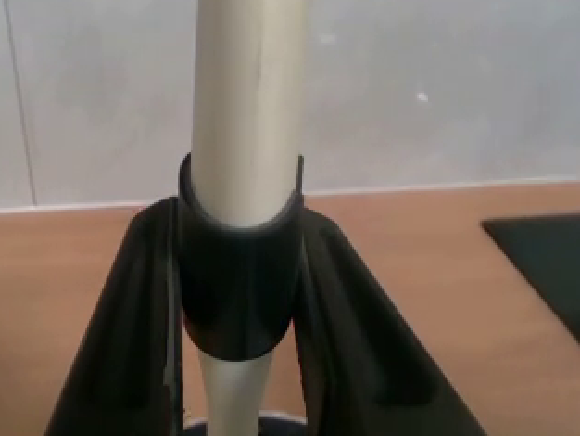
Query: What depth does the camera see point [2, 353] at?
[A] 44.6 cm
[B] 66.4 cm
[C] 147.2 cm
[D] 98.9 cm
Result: [A] 44.6 cm
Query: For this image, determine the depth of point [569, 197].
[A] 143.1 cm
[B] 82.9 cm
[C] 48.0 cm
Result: [B] 82.9 cm
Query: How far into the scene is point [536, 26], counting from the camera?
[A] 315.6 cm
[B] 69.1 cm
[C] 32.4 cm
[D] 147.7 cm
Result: [B] 69.1 cm
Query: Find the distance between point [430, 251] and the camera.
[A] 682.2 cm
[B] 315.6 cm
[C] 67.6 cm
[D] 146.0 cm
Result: [C] 67.6 cm
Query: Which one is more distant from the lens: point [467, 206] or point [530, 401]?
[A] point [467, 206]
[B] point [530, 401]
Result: [A] point [467, 206]
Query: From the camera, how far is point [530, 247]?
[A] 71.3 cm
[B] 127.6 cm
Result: [A] 71.3 cm
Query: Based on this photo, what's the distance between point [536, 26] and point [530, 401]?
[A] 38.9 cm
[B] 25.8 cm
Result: [A] 38.9 cm
